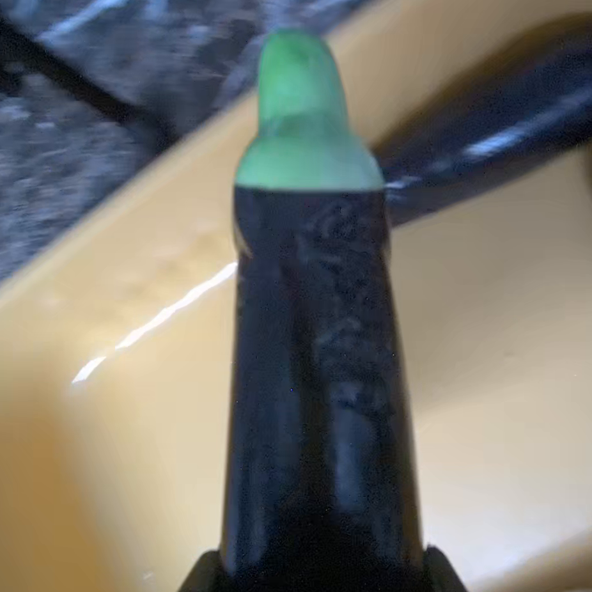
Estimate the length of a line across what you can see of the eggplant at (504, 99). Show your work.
Actual span ≈ 4.4 cm
Edges: (486, 62), (538, 165)
Apparent span = √((538 - 486)² + (165 - 62)²) = 115 px
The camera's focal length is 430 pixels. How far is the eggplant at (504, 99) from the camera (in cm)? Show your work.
Distance from the camera = focal length · actual span / apparent span = 430 · 4.4 / 115 = 16.5 cm
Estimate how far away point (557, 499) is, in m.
0.190
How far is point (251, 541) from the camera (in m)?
0.067
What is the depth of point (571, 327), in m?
0.191
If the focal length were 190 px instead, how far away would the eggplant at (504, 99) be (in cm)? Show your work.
Distance from the camera = focal length · actual span / apparent span = 190 · 4.4 / 115 = 7.3 cm
